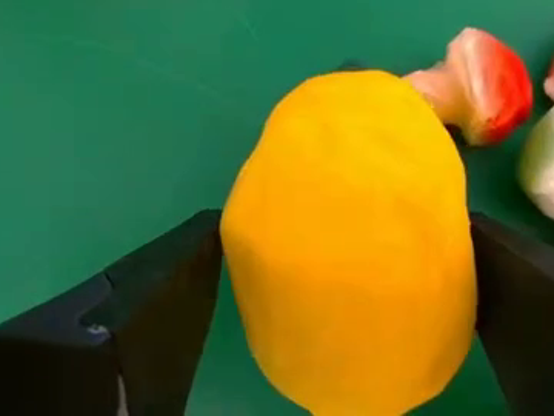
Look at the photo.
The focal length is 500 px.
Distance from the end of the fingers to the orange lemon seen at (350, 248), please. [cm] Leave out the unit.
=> 2.8
